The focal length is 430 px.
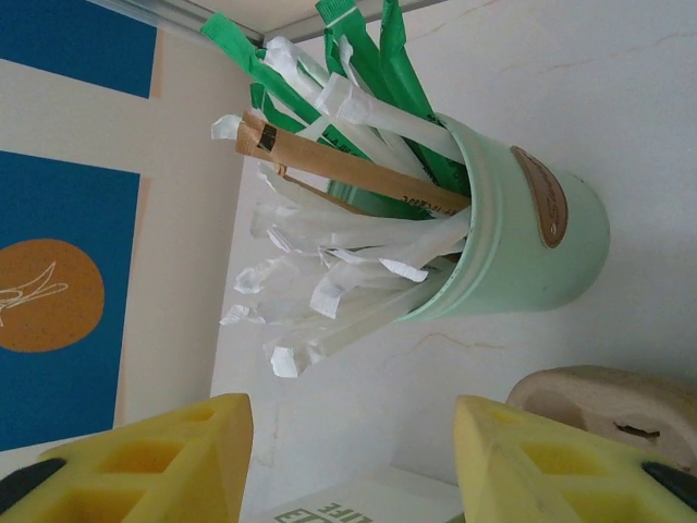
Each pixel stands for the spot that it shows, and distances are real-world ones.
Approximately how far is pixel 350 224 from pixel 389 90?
61 millimetres

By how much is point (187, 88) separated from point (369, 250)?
1.983 feet

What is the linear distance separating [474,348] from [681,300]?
143 mm

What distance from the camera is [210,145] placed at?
68.7 centimetres

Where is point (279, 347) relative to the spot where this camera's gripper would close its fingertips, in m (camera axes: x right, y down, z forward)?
(-0.027, -0.001, 0.071)

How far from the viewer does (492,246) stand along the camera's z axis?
0.186 meters

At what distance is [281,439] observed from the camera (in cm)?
54.5

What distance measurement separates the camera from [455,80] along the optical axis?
1.218 ft

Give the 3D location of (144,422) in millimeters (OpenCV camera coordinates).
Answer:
(-36, 29, 75)

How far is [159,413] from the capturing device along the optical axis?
72.8 cm

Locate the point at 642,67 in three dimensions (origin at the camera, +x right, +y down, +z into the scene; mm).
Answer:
(185, -122, 266)

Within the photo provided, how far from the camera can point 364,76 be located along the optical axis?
0.576 feet

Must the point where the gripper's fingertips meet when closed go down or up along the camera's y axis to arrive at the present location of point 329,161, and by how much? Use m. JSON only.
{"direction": "up", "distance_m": 0.071}

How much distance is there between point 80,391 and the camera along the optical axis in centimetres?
63.7

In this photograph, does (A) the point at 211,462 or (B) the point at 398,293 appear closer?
(A) the point at 211,462

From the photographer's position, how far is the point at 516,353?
1.040 feet

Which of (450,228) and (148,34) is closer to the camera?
(450,228)

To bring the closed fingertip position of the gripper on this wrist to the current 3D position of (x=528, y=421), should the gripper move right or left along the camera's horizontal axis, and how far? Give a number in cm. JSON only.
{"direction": "right", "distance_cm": 3.2}

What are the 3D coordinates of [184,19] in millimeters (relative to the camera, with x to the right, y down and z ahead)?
(-231, -346, 605)

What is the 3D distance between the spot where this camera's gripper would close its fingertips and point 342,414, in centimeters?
38.9

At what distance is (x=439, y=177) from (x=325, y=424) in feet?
1.183

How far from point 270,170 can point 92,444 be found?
12.1 cm

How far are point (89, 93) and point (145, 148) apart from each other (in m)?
0.096

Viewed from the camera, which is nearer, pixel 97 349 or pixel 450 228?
pixel 450 228

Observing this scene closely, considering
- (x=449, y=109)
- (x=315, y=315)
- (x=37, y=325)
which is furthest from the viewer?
(x=37, y=325)

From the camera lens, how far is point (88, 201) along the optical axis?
0.594m

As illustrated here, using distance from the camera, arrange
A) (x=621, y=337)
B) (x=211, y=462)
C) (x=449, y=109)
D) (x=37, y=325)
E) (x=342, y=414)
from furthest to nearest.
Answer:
(x=37, y=325) > (x=342, y=414) > (x=449, y=109) > (x=621, y=337) > (x=211, y=462)
